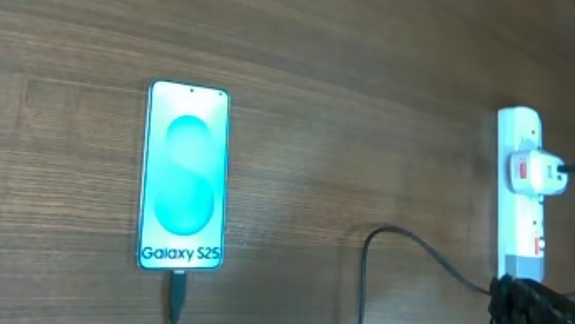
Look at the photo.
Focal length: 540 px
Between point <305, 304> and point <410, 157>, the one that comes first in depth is point <305, 304>.
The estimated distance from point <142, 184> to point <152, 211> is 22 mm.
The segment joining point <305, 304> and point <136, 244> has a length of 167 mm.
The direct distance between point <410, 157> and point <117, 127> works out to 315 mm.
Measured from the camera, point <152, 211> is 412 mm away.
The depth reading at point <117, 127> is 406 mm.
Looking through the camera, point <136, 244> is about 409 mm away.
